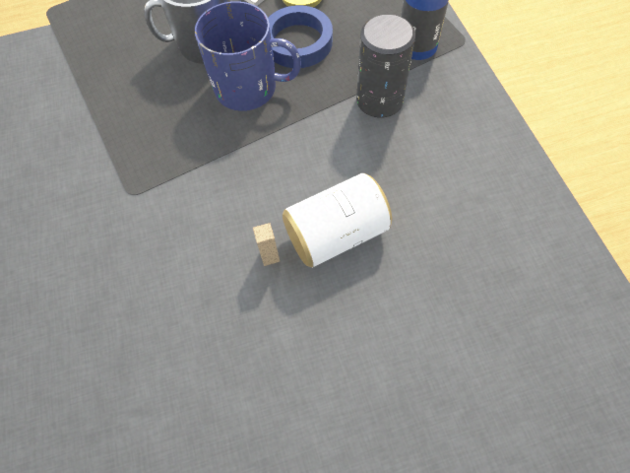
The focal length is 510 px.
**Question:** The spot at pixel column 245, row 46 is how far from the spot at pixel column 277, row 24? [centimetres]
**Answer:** 7.7 cm

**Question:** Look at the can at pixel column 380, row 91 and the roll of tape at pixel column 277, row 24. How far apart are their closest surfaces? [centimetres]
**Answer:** 8.1 cm

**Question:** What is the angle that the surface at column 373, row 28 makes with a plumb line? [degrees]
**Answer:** 90 deg

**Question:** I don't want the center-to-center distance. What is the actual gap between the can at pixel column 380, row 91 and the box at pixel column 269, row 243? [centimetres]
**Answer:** 23.2 cm

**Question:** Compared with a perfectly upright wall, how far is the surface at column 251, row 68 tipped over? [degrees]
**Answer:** 1 deg

